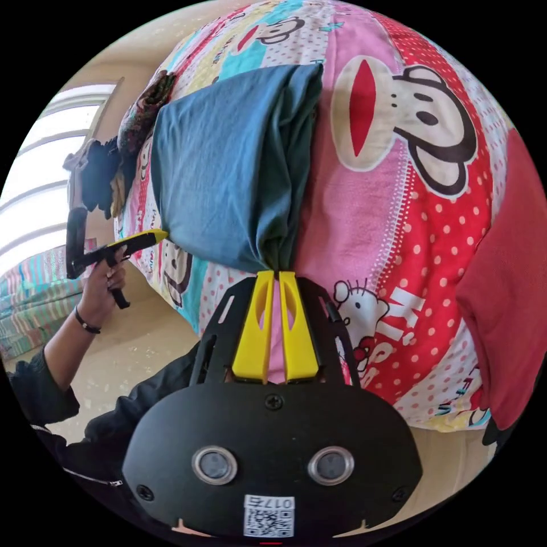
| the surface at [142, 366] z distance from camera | 78 centimetres |
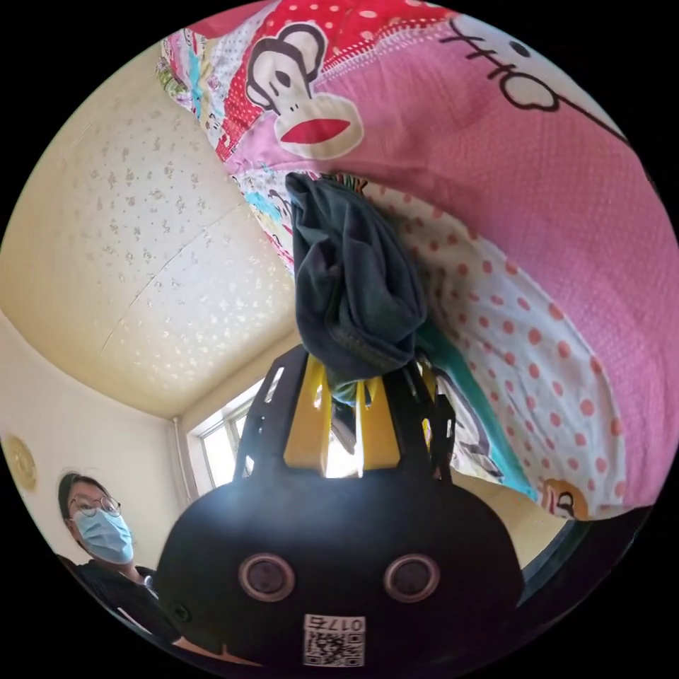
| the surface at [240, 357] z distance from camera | 212 centimetres |
